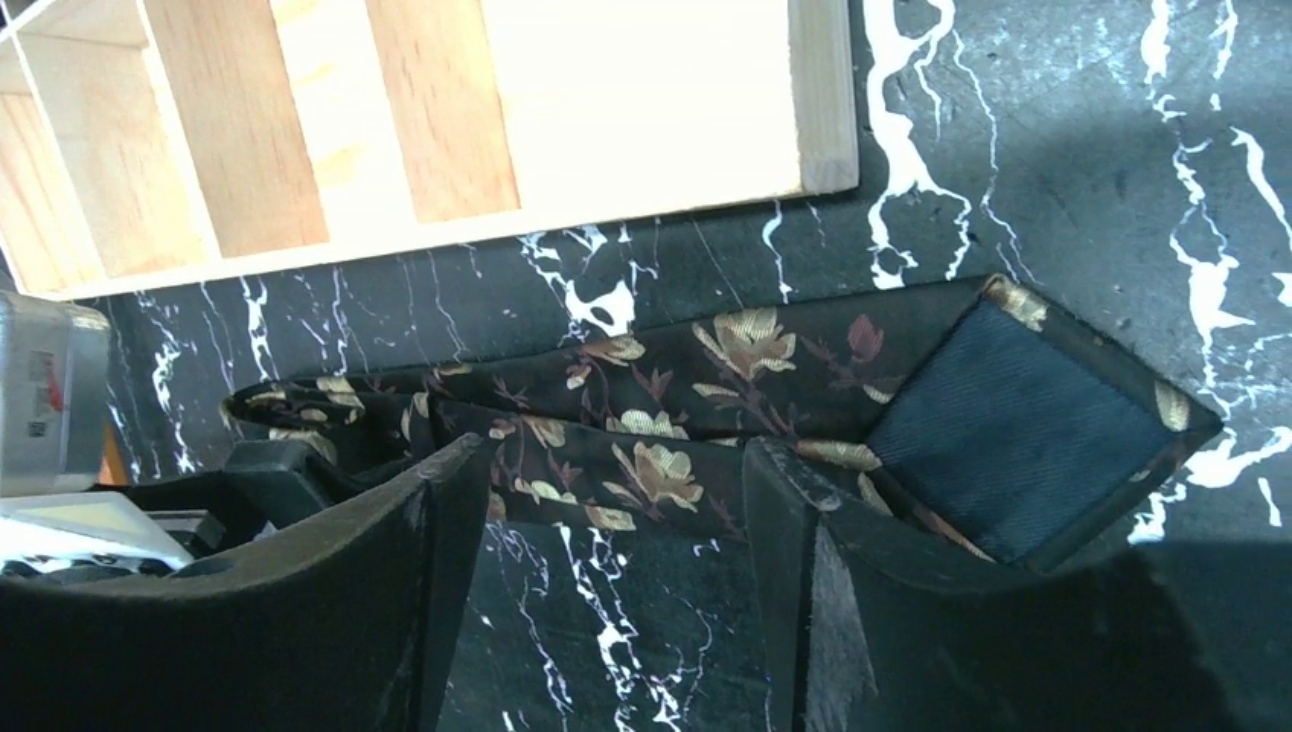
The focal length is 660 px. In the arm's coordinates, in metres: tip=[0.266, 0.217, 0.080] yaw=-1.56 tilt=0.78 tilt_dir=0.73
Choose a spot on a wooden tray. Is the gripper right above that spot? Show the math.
Wooden tray: at (244, 136)
Spot straight below the gripper: (732, 376)
Error right in the picture ≈ -0.191 m
Error up in the picture ≈ 0.071 m
Picture right, in the arm's axes = (cos(yaw), sin(yaw)) = (cos(-1.56), sin(-1.56)) = (0.011, -1.000)
Picture up, in the arm's axes = (-sin(yaw), cos(yaw)) = (1.000, 0.011)
Move = error right × picture right + error up × picture up = -0.191 × (0.011, -1.000) + 0.071 × (1.000, 0.011) = (0.069, 0.192) m
Target = tip + move = (0.266, 0.217) + (0.069, 0.192) = (0.335, 0.409) m
Length of the move = √(0.069² + 0.192²) = 0.204 m
Lined up (within 0.02 m)? 0.204 ≥ 0.02, so no
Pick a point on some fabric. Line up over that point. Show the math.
Fabric: at (1029, 427)
Spot straight below the gripper: (732, 376)
Error right in the picture ≈ 0.080 m
Error up in the picture ≈ 0.000 m
Picture right, in the arm's axes = (cos(yaw), sin(yaw)) = (cos(-1.56), sin(-1.56)) = (0.011, -1.000)
Picture up, in the arm's axes = (-sin(yaw), cos(yaw)) = (1.000, 0.011)
Move = error right × picture right + error up × picture up = 0.080 × (0.011, -1.000) + 0.000 × (1.000, 0.011) = (0.001, -0.080) m
Target = tip + move = (0.266, 0.217) + (0.001, -0.080) = (0.267, 0.137) m
Length of the move = √(0.001² + (-0.080)²) = 0.080 m
Lined up before moving (within 0.02 m)? 0.080 ≥ 0.02, so no
